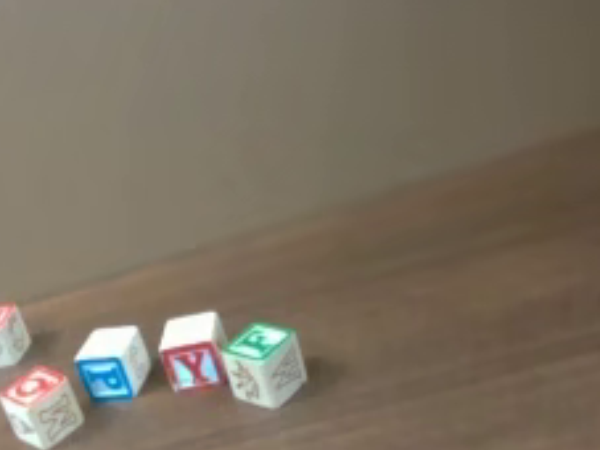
In the wrist camera's frame, what's the left/right, up/down and forward/back translation from the red-faced cube @ (x=191, y=337) to the blue-print cube @ (x=109, y=361)? I need it in centimeters.
4.5 cm left / 1.4 cm down / 1.1 cm forward.
Is the blue-print cube @ (x=109, y=361) less than 6.9 cm wide from edge to edge? Reply YES or NO.
YES.
